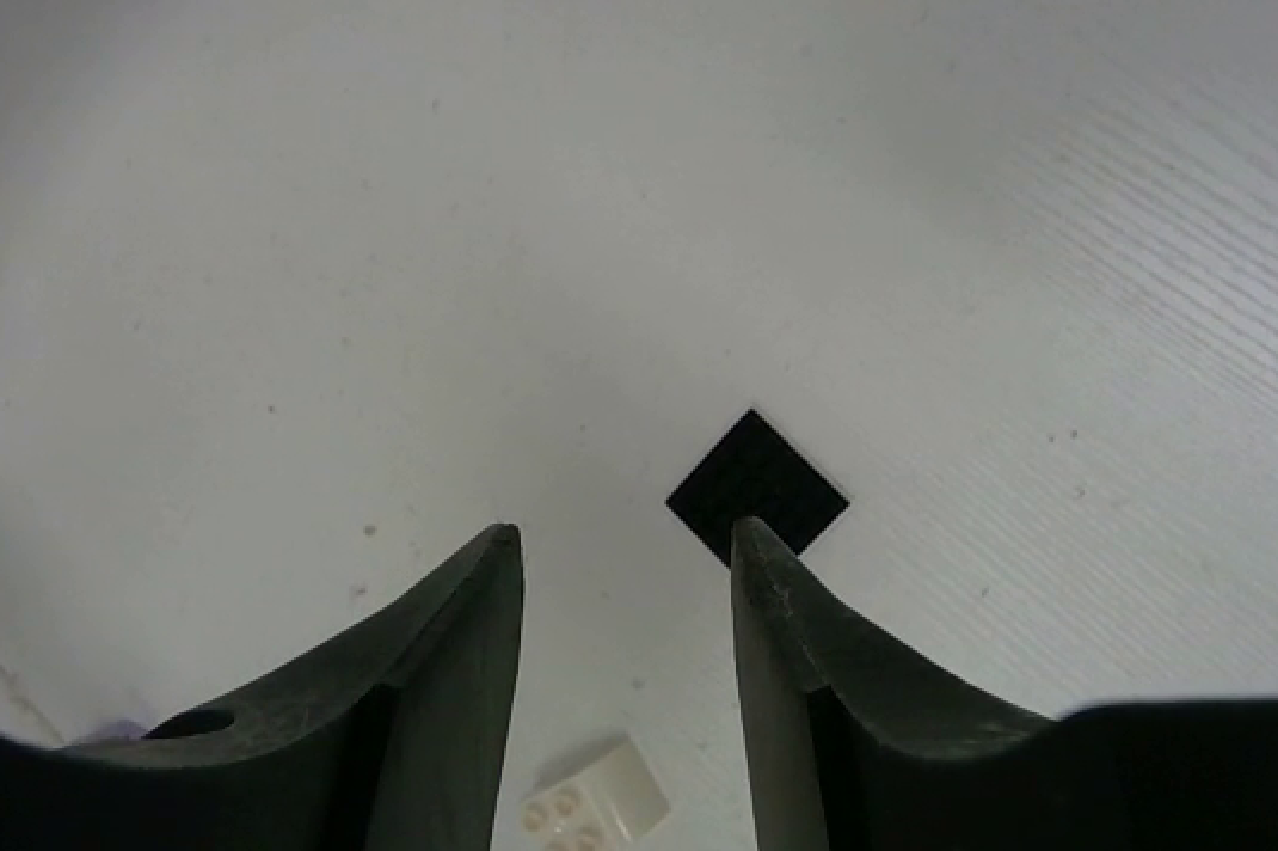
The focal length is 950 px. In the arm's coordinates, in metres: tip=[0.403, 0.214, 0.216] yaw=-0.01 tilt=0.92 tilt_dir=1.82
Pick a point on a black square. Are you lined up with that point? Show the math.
Black square: at (753, 474)
Where the gripper would land if lowered vertically: (822, 476)
Offset right in the picture ~ -0.024 m
Offset up in the picture ~ 0.000 m
Picture right, in the arm's axes = (cos(yaw), sin(yaw)) = (cos(-0.01), sin(-0.01)) = (1.000, -0.010)
Picture up, in the arm's axes = (-sin(yaw), cos(yaw)) = (0.010, 1.000)
Move = offset right * picture right + offset up * picture up = -0.024 * (1.000, -0.010) + 0.000 * (0.010, 1.000) = (-0.024, 0.000) m
Goal = tip + move = (0.403, 0.214) + (-0.024, 0.000) = (0.379, 0.214) m
Length of the move = sqrt((-0.024)**2 + 0.000**2) = 0.024 m
Lined up (within 0.02 m)? 0.024 >= 0.02, so no
